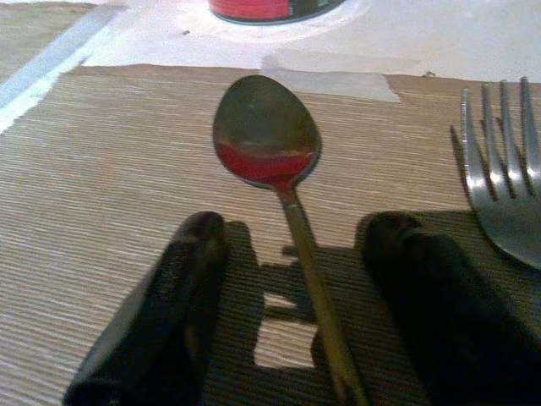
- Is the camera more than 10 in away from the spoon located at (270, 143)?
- No
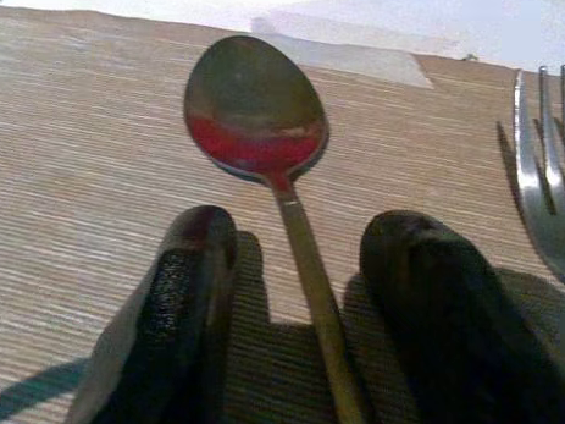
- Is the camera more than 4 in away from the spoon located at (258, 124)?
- Yes
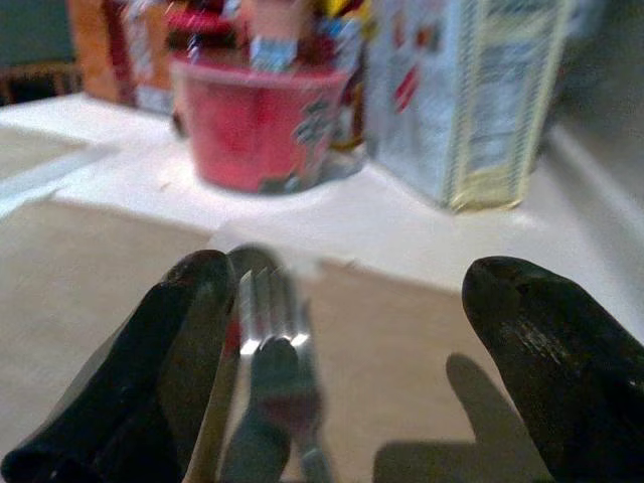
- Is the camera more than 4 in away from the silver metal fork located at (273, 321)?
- Yes
